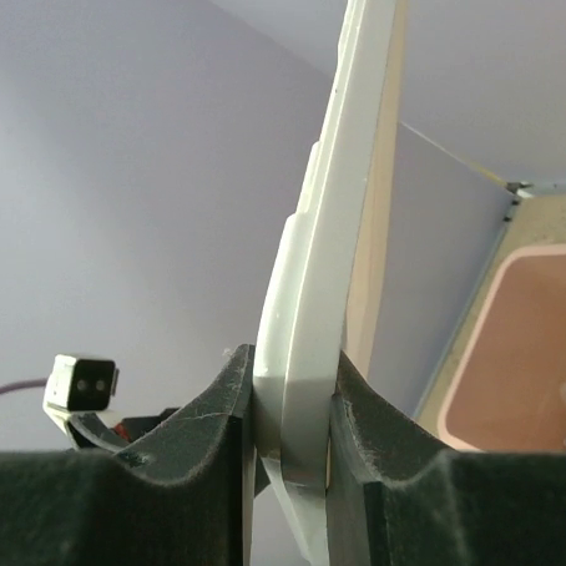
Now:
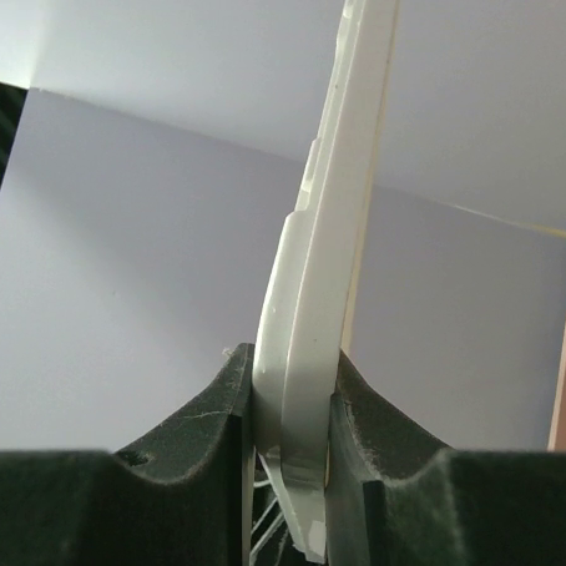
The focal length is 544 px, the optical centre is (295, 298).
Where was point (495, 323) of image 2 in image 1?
[412, 254]
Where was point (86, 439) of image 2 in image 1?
out of view
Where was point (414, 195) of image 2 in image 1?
hidden
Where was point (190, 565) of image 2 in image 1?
on the gripper
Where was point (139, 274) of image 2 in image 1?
[42, 121]
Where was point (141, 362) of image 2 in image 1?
[33, 224]
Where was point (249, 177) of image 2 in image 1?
[192, 36]
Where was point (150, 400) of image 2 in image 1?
[39, 268]
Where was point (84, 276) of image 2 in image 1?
out of view
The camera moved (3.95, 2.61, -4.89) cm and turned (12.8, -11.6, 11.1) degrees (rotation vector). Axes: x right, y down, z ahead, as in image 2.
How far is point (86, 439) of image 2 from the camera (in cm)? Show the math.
Match in image 1: out of view, so can't triangulate
Depth: about 80.1 cm
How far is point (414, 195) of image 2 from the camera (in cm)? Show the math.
Match in image 1: hidden, so can't triangulate
Depth: about 88.2 cm
